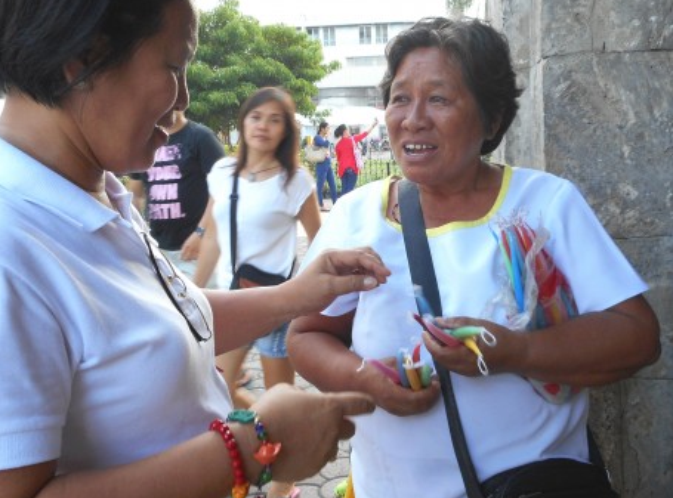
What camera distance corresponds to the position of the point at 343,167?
1500 centimetres

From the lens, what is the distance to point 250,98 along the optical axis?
416cm

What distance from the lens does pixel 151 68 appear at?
1131 millimetres

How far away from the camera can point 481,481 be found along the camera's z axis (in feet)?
5.54

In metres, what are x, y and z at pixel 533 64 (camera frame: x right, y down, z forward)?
(0.73, -0.69, 2.52)

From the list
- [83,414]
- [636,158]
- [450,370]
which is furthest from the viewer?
[636,158]

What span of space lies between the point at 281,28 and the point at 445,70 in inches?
1124

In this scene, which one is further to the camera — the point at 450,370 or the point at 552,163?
the point at 552,163

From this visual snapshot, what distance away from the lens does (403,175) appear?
6.74ft

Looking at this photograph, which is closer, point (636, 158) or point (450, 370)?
point (450, 370)

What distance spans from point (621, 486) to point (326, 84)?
2454 inches

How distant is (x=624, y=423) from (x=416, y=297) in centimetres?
121

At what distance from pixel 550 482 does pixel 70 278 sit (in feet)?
3.77

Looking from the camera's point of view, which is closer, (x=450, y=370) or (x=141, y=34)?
(x=141, y=34)

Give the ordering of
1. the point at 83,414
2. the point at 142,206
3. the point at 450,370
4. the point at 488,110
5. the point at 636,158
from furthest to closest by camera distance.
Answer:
the point at 142,206
the point at 636,158
the point at 488,110
the point at 450,370
the point at 83,414

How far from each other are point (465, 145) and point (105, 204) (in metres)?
1.02

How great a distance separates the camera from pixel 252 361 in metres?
6.15

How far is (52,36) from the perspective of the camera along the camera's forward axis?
3.39ft

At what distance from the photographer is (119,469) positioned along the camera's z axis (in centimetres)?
102

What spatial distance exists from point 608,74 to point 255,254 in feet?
7.41

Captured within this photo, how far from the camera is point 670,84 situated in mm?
2277

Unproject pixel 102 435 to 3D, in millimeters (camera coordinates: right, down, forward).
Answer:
(-373, 297, 1117)

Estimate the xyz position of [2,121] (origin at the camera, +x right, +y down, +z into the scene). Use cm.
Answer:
(-56, -21, 116)
